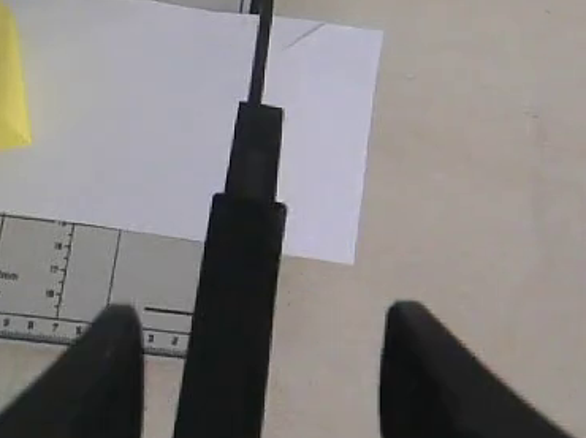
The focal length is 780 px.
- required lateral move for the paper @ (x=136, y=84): Left
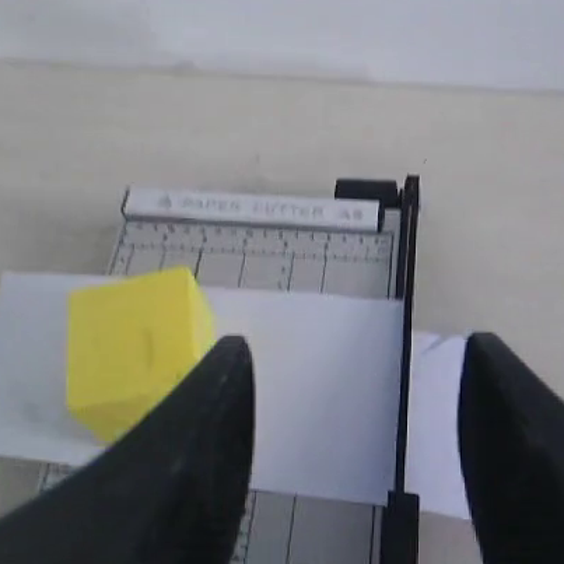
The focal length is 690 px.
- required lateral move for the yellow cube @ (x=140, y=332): Left
